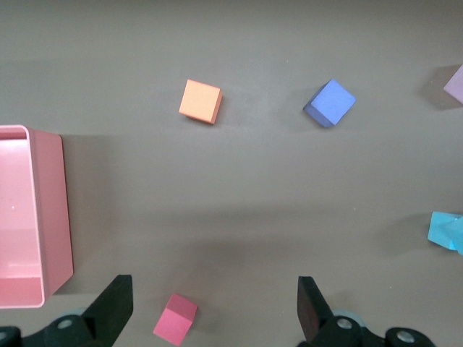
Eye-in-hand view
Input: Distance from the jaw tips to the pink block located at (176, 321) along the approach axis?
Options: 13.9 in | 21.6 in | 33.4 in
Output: 13.9 in
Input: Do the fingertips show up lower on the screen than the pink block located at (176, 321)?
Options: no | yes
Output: no
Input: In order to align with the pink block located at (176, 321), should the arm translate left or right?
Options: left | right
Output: left
